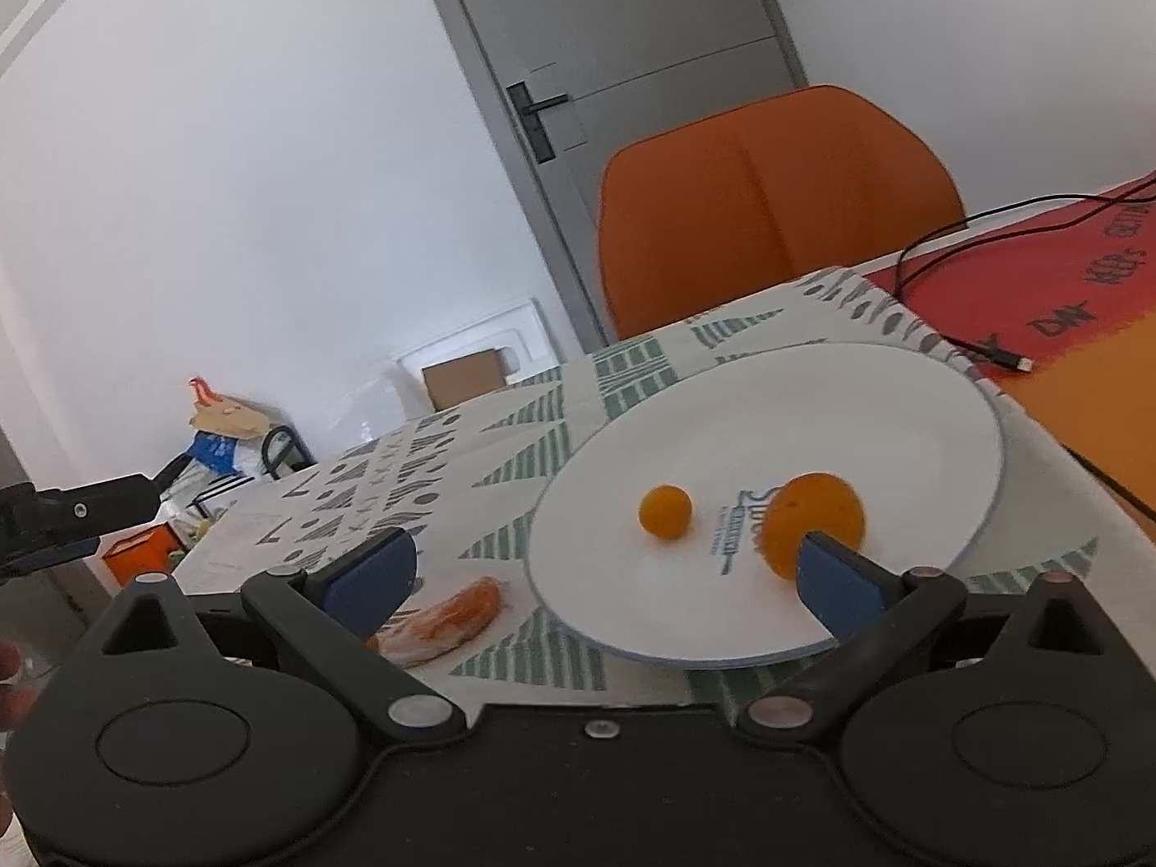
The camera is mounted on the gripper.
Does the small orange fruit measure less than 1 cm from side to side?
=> no
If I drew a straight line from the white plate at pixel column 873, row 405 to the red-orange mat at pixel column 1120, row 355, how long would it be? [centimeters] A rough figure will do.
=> That's roughly 16 cm.
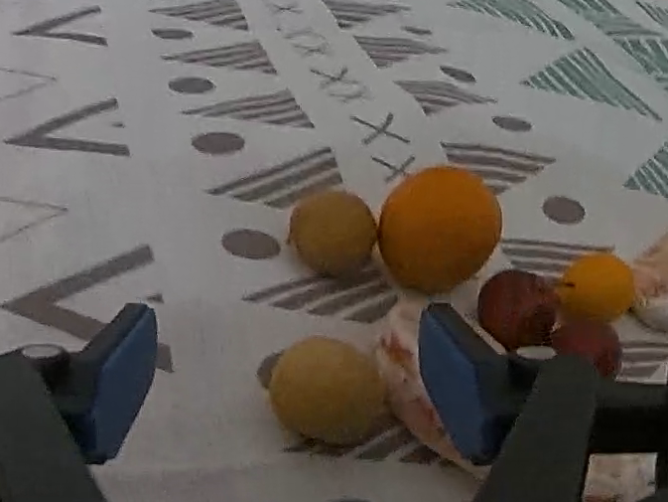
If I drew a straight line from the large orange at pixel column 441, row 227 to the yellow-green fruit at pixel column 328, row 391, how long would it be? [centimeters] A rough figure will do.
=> That's roughly 7 cm.
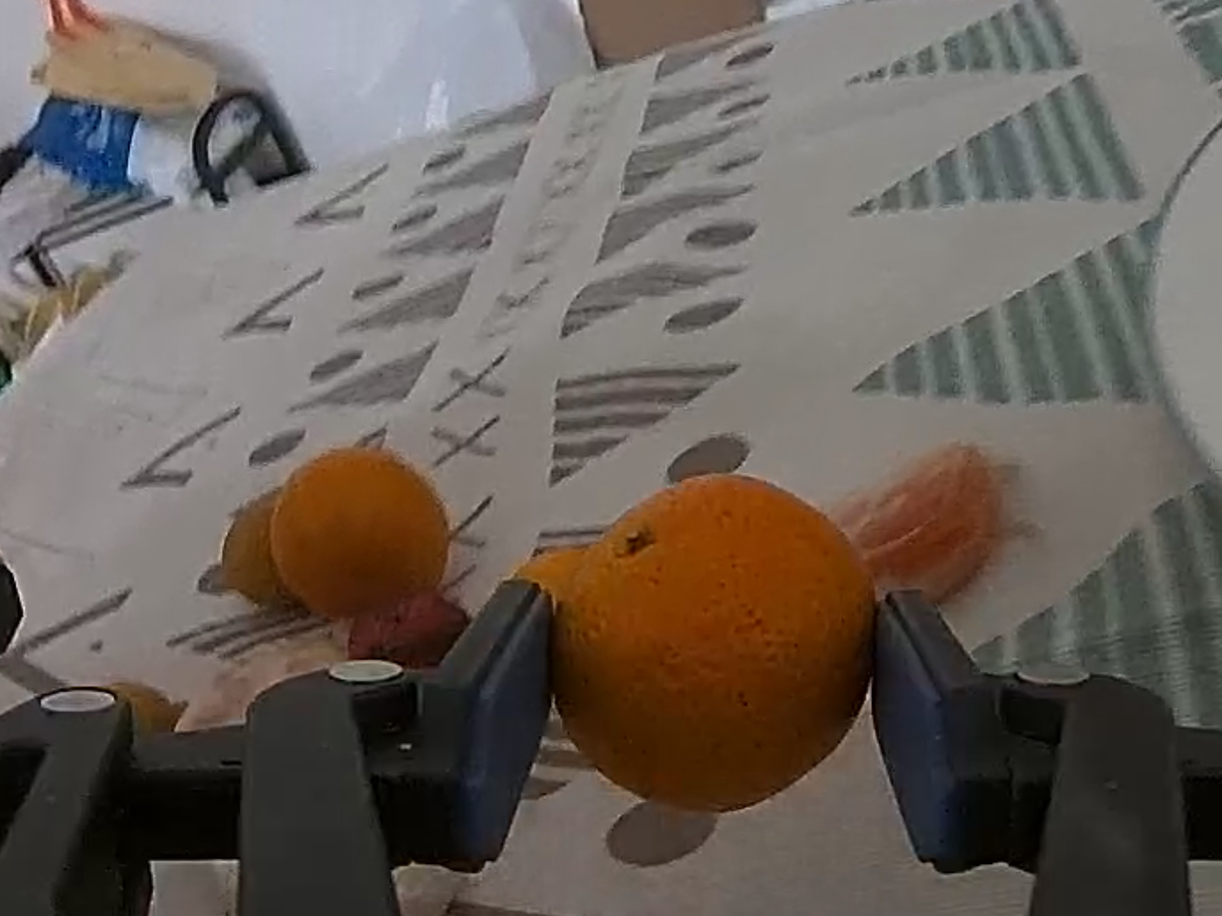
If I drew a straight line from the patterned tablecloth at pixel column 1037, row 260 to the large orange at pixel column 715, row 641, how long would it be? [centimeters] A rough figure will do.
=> That's roughly 20 cm.
